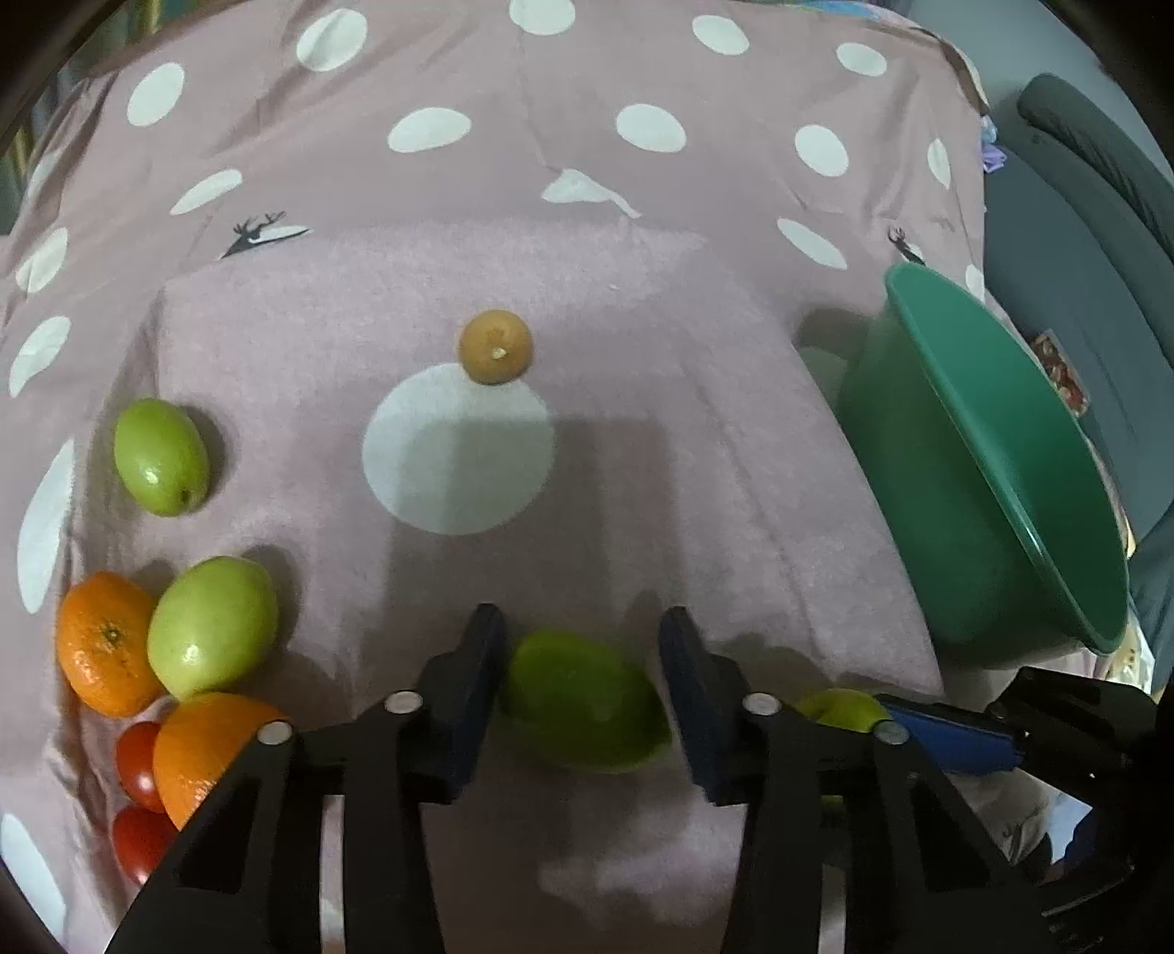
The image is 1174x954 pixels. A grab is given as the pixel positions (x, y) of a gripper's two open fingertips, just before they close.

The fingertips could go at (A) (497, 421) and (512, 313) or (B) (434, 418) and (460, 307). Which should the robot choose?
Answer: A

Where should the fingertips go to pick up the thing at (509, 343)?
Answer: [[420, 359], [569, 372]]

